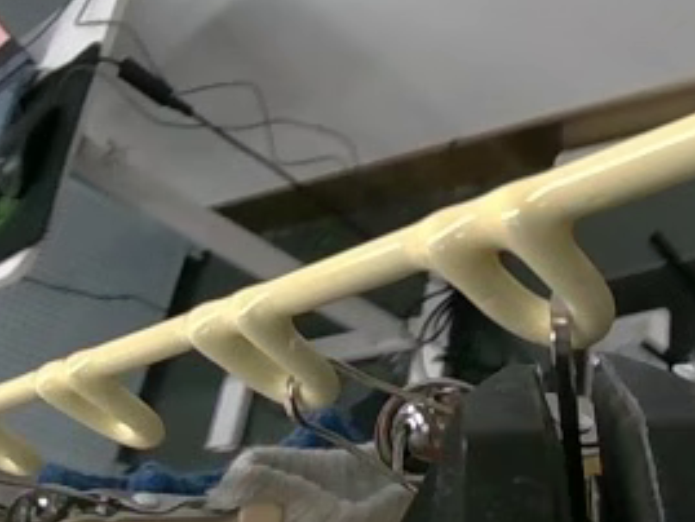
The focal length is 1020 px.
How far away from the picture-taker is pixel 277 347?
122mm

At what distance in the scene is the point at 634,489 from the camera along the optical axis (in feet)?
0.245

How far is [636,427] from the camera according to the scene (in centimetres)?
7.9

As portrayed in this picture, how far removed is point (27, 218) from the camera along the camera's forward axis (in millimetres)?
1050

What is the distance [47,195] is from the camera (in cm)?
103.8

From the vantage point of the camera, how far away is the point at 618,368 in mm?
90

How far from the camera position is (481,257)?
0.343 feet

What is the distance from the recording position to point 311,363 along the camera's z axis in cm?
12.2

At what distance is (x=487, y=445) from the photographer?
0.256 ft
